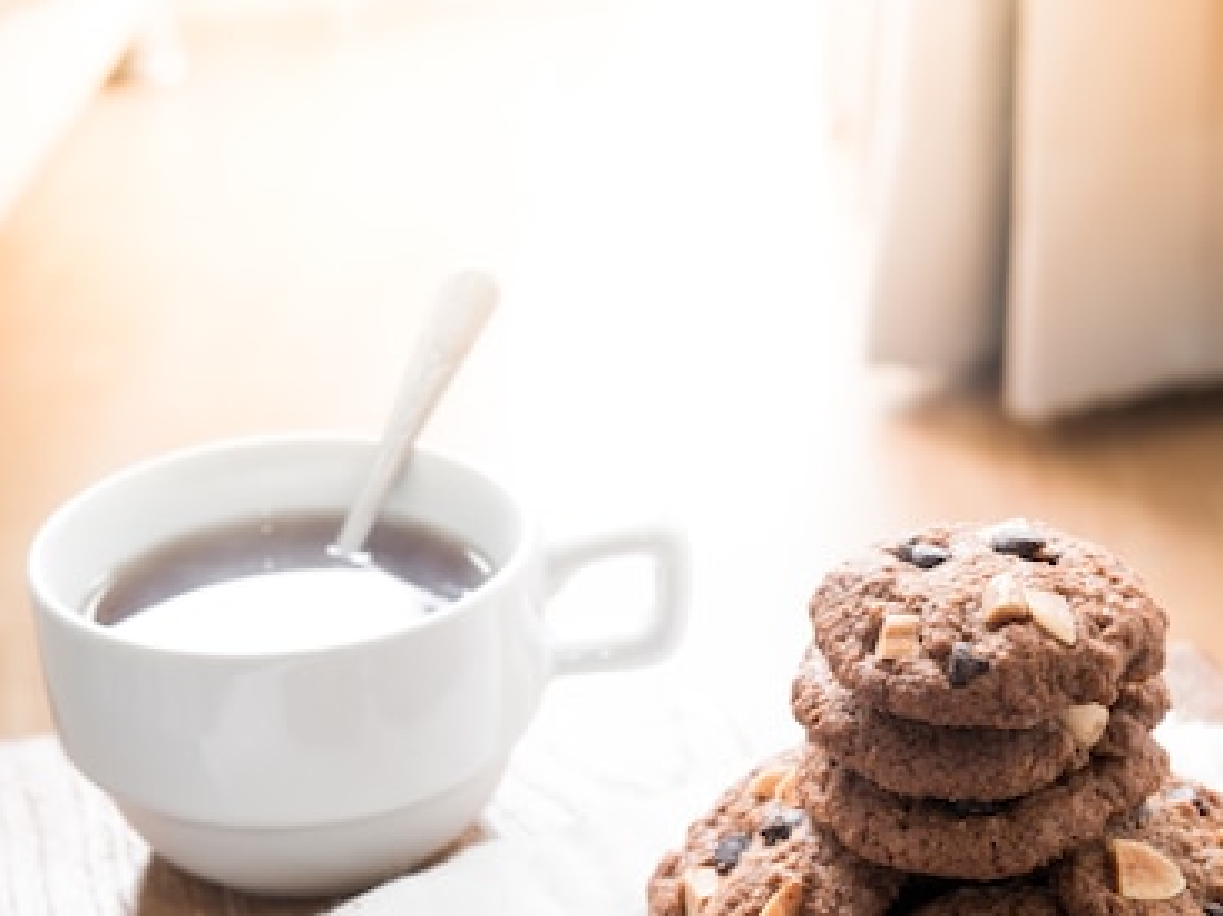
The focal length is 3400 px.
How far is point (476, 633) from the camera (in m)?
0.575
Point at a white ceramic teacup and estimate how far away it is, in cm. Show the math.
Location: (335, 703)
Opposite edges: (48, 690), (676, 636)
Size in pixels = √((676 - 48)² + (690 - 636)²) = 630 px
True size ≈ 10.7 cm
Distance from the camera = focal length × true size / size in pixels = 3400 × 10.7 / 630 = 57.7 cm
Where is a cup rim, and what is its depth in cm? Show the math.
Location: (295, 456)
Opposite edges: (28, 556), (529, 516)
Size in pixels = √((529 - 28)² + (556 - 516)²) = 503 px
True size ≈ 8.7 cm
Distance from the camera = focal length × true size / size in pixels = 3400 × 8.7 / 503 = 58.8 cm
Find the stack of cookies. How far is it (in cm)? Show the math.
Location: (980, 700)
Opposite edges: (800, 780), (1164, 616)
Size in pixels = √((1164 - 800)² + (780 - 616)²) = 399 px
True size ≈ 6.0 cm
Distance from the camera = focal length × true size / size in pixels = 3400 × 6.0 / 399 = 51.1 cm
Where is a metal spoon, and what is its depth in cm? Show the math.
Location: (419, 396)
Opposite edges: (342, 556), (479, 272)
Size in pixels = √((479 - 342)² + (556 - 272)²) = 315 px
True size ≈ 5.6 cm
Distance from the camera = focal length × true size / size in pixels = 3400 × 5.6 / 315 = 60.4 cm
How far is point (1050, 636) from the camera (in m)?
0.500
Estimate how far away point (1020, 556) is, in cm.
52.2
